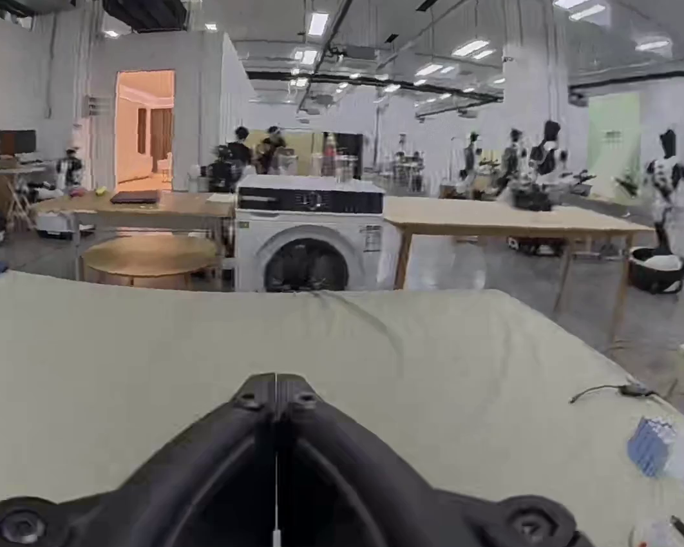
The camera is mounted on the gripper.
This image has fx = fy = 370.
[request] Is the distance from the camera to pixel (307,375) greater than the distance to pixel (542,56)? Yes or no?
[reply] No.
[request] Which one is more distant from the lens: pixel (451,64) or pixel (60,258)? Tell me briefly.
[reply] Of pixel (451,64) and pixel (60,258), the more distant from the viewpoint is pixel (451,64).
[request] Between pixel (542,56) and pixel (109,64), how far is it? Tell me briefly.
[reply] The real-world distance between pixel (109,64) and pixel (542,56) is approximately 7.78 metres.
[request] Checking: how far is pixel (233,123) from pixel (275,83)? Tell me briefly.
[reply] Going straight from pixel (233,123) to pixel (275,83) covers 1.57 metres.
